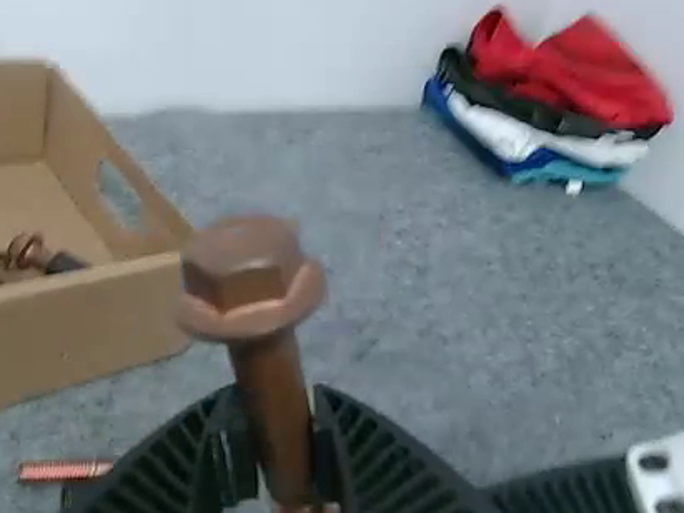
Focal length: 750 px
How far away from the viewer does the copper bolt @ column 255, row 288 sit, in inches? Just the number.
4.0
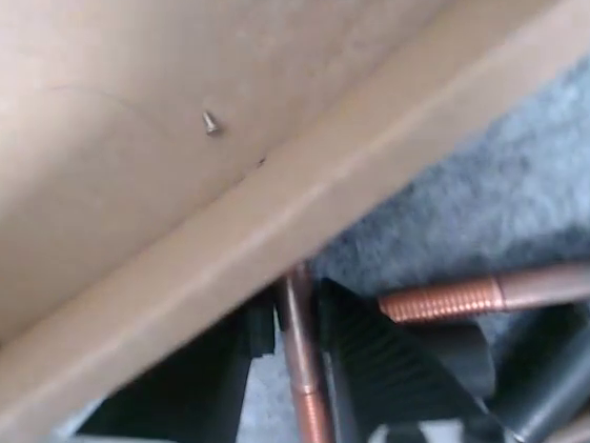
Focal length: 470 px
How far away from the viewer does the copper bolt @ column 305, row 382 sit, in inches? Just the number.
4.7
